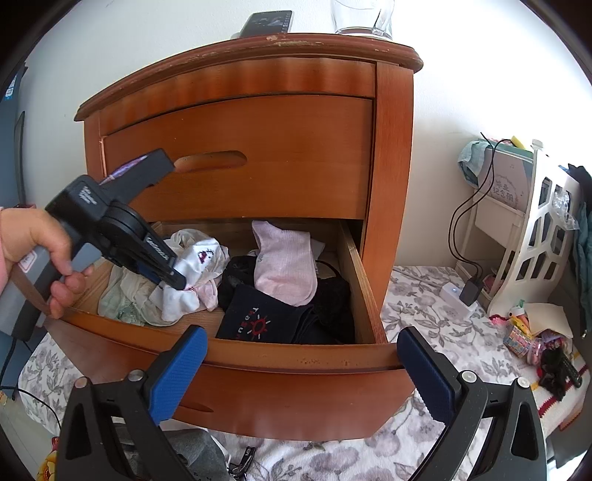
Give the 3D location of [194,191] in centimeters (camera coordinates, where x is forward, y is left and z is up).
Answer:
(25.9, 13.6, 8.9)

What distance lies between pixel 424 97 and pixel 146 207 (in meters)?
0.70

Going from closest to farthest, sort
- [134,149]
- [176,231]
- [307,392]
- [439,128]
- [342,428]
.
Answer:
[307,392] → [342,428] → [134,149] → [176,231] → [439,128]

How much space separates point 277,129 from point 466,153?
1.903 ft

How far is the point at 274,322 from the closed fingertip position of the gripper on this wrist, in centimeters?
10.9

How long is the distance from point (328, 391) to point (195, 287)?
8.94 inches

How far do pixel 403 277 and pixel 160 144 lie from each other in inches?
26.30

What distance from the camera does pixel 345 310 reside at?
0.817 feet

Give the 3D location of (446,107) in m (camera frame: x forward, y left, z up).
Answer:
(0.441, -0.424, 0.445)

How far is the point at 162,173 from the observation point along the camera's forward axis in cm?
17.2

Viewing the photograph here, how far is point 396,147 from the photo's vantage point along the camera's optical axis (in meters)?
0.22

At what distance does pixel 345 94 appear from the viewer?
0.640 ft

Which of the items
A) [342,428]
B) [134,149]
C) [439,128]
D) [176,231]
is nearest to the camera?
[342,428]

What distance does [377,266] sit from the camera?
0.30 meters

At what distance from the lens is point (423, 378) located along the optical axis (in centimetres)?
7.6

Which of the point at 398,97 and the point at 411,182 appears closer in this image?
the point at 398,97

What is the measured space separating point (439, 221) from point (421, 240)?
88mm

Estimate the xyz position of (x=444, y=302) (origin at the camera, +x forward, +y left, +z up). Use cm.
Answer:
(52.6, -39.6, -11.6)

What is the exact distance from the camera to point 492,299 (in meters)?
0.46

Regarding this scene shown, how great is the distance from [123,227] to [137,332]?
0.249 ft

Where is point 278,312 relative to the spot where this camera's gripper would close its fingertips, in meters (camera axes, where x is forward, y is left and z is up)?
(0.112, 0.024, -0.019)

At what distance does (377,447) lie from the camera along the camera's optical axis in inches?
9.57

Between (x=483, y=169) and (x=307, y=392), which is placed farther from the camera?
(x=483, y=169)

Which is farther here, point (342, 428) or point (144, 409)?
point (342, 428)

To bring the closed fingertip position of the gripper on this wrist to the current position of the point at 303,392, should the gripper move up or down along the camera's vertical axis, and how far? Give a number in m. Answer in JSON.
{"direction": "down", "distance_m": 0.039}

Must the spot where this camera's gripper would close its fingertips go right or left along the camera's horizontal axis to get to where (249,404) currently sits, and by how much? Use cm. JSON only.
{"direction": "left", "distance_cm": 3.5}

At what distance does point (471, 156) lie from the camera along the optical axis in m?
0.45
